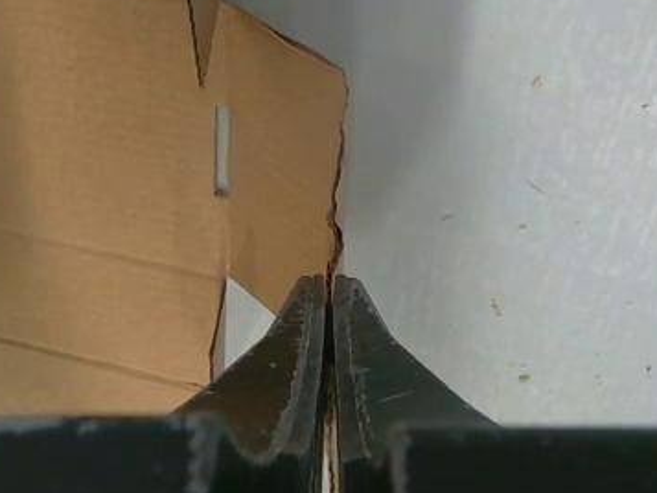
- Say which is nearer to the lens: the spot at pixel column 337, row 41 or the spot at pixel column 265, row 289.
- The spot at pixel column 337, row 41.
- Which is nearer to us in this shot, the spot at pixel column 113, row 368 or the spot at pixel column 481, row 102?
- The spot at pixel column 481, row 102.
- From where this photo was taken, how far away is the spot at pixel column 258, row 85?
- 20.5 centimeters.
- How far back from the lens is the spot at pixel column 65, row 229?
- 24.9 centimeters.
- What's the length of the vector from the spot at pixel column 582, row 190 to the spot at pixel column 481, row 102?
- 3.8 centimeters.
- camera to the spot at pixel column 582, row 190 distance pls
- 19.8 centimeters.
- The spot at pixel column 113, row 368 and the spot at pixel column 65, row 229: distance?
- 6.0 centimeters.
